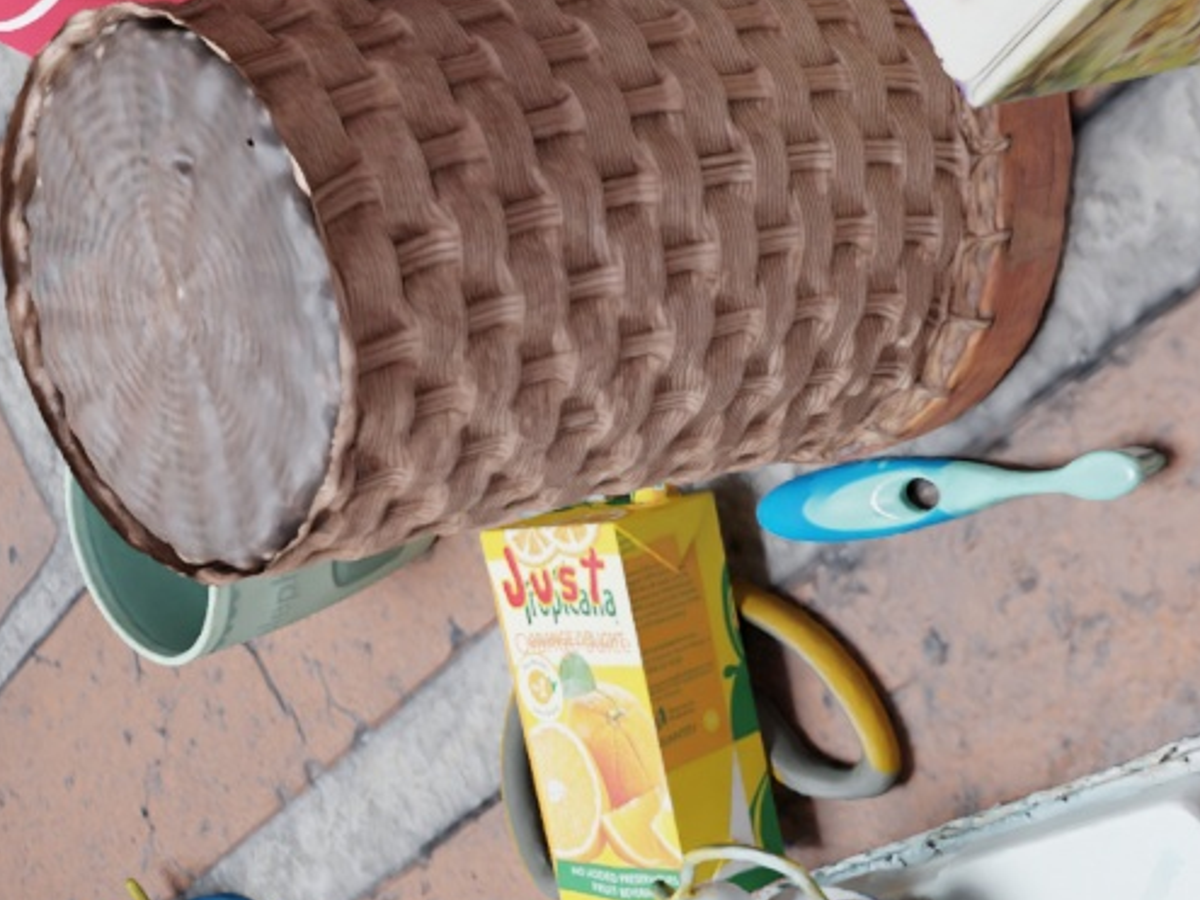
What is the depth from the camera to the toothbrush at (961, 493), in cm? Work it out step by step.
Opposite edges: (755, 516), (1165, 457)
Physical size parallel to the image plane ≈ 10.8 cm
Apparent size = √((1165 − 755)² + (516 − 457)²) = 414 px
Focal length ≈ 2220 px
Distance from the camera = focal length × physical size ÷ apparent size = 2220 × 10.8 ÷ 414 = 57.9 cm
